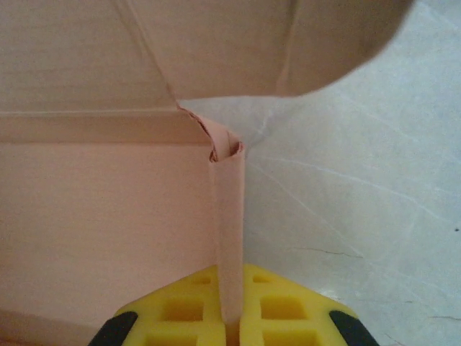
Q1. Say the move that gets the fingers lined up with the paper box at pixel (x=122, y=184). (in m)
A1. left: 0.041 metres / up: 0.022 metres

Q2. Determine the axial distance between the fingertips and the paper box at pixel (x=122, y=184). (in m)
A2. 0.025 metres

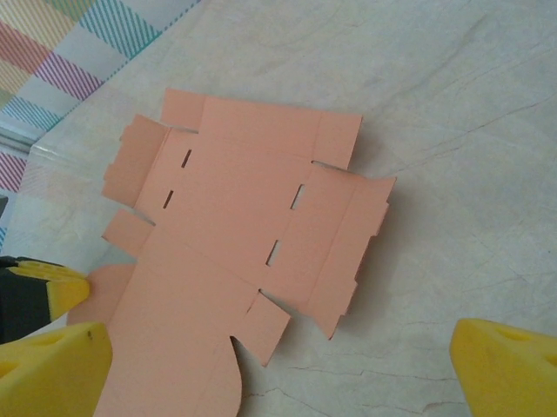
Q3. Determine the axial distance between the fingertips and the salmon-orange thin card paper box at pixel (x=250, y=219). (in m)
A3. 0.172 metres

